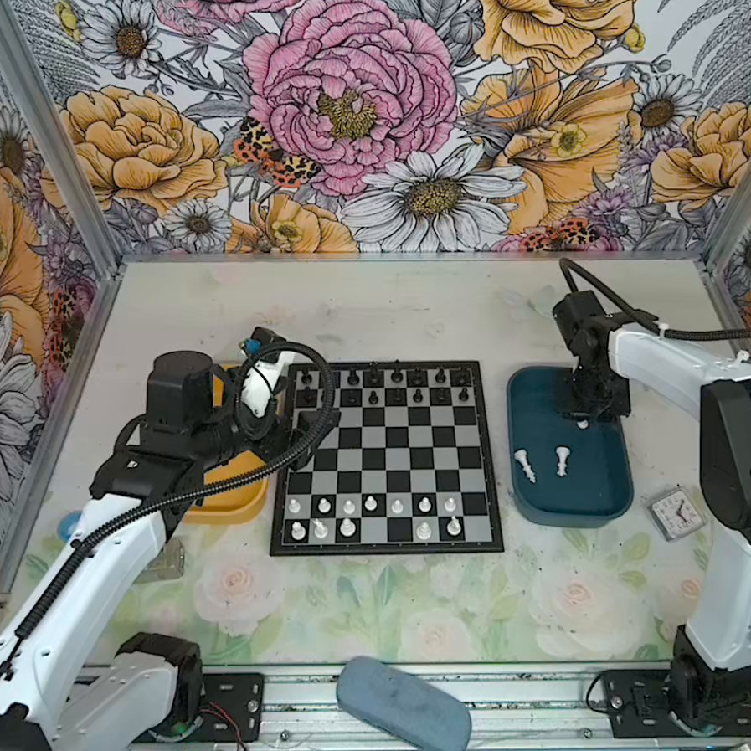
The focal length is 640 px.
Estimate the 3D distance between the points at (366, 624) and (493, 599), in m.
0.17
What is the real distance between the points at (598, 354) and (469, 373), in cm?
31.1
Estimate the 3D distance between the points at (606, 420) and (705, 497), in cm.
32.6
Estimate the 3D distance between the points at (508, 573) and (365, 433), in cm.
28.3
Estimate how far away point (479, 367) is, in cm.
105.2
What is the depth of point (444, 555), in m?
0.87
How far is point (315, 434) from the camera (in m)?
0.57
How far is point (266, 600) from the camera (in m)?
0.84
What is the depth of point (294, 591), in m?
0.84
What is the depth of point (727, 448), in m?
0.53
